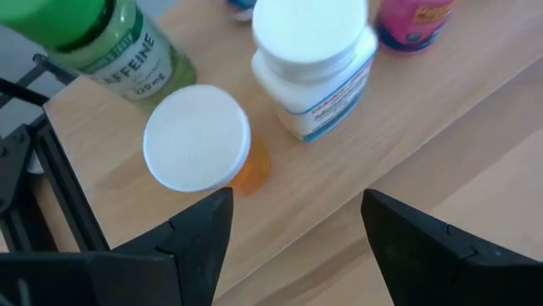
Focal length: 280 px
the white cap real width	0.04 m
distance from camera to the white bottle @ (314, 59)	0.09 m
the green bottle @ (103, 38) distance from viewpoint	0.11 m
